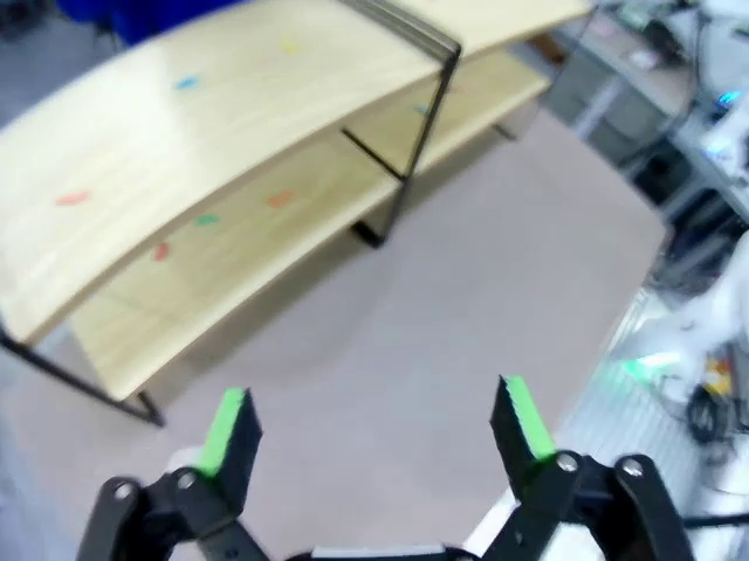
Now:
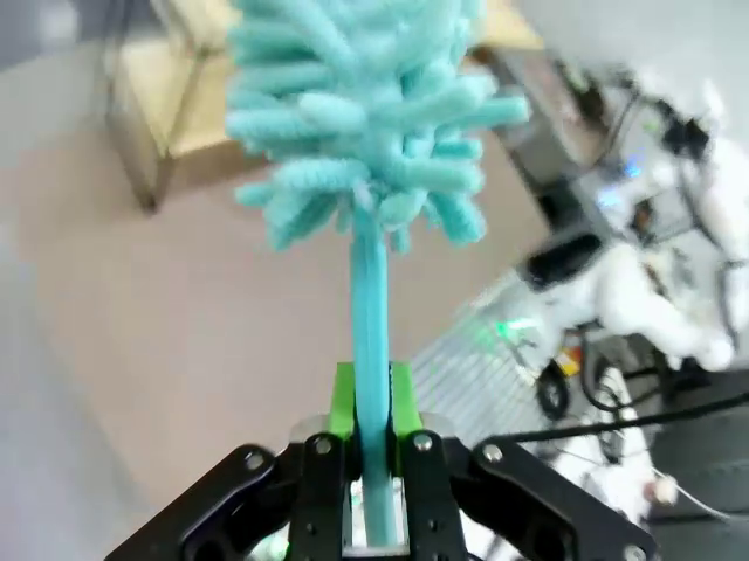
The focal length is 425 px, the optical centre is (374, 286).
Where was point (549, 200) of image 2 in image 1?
[653, 157]
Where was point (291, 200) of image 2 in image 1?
moved
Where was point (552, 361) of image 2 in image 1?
[700, 385]
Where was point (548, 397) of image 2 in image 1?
[702, 428]
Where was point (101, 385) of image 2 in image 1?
out of view
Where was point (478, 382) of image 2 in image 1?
[617, 446]
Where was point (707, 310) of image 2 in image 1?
out of view
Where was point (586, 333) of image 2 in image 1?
[736, 352]
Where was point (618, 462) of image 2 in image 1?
out of view
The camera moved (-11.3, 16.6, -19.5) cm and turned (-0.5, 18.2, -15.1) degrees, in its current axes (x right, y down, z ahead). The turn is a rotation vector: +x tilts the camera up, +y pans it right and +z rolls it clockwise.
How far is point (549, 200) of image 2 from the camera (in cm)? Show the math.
In image 1: (653, 157)
Lens distortion: too large to triangulate
Estimated depth ≈ 265.5 cm
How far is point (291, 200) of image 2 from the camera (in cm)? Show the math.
In image 1: it moved, so can't triangulate
Estimated depth ≈ 10.7 cm
